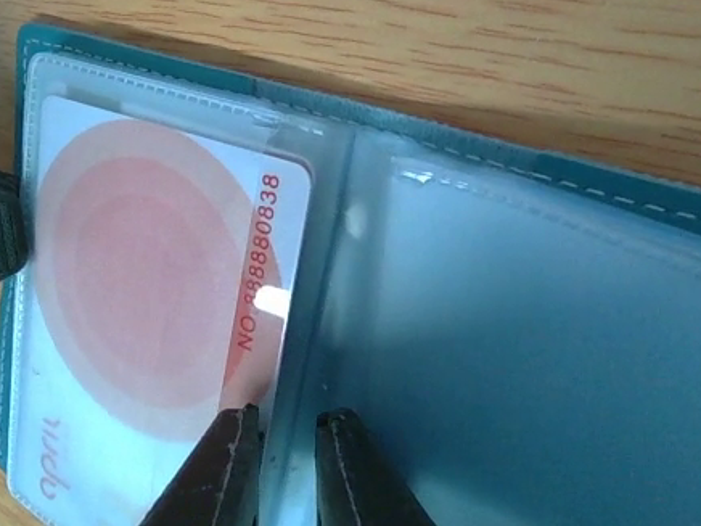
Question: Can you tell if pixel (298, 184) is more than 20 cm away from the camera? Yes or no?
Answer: No

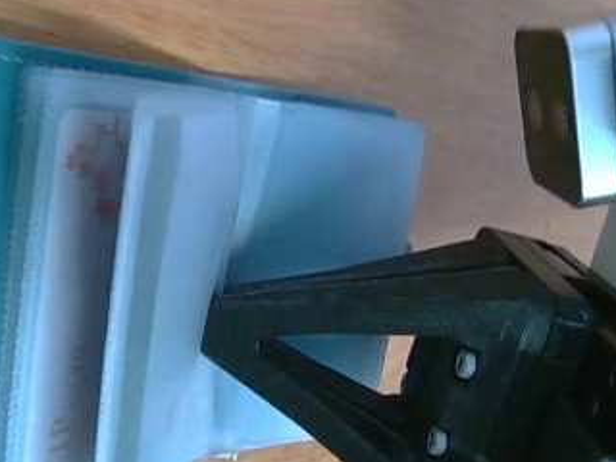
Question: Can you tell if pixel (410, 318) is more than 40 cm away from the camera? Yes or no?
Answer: No

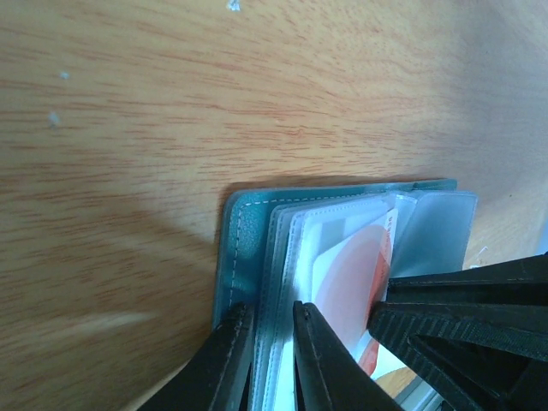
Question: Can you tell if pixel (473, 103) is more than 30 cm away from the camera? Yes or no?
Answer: No

